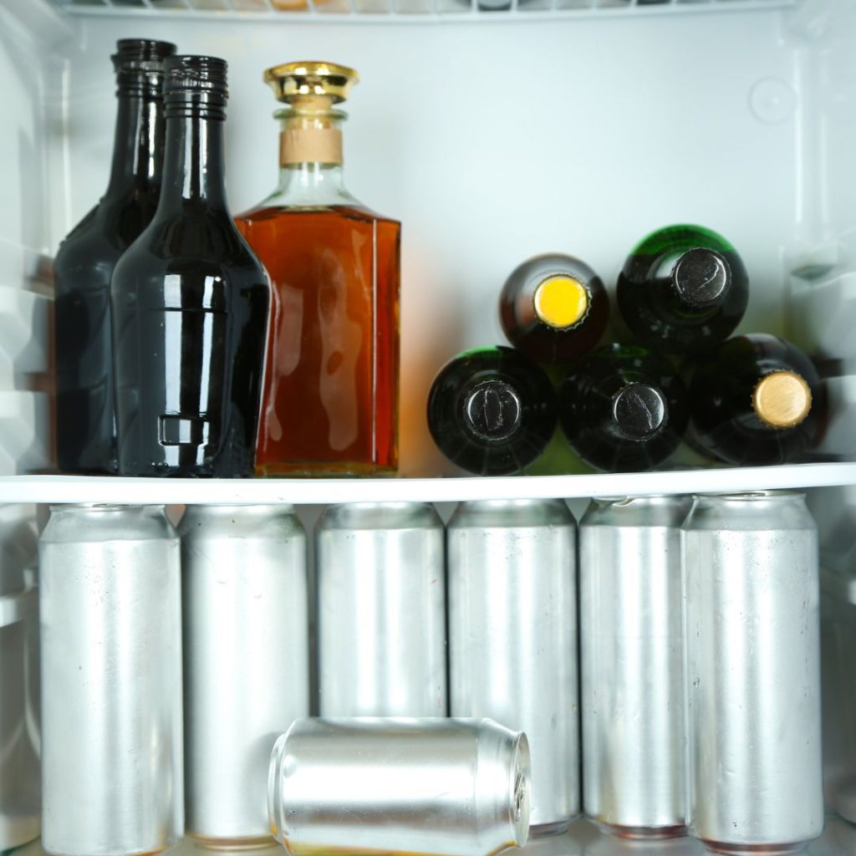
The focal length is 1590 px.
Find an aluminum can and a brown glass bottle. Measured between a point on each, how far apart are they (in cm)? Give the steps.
Aluminum can: at (240, 659), depth ≈ 79.4 cm
Brown glass bottle: at (325, 298), depth ≈ 85.2 cm
Difference in the image plane ≈ 18.9 cm
Depth difference = 85.2 - 79.4 = 5.8 cm
Total distance = √(difference in the image plane² + depth difference²) = √(18.9² + 5.8²) = 19.8 cm
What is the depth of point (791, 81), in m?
0.925
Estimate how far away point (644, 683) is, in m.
0.803
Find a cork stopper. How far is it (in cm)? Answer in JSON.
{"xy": [311, 109], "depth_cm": 84.9}
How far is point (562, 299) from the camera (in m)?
0.786
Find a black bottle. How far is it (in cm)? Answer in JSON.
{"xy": [102, 257], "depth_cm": 84.9}
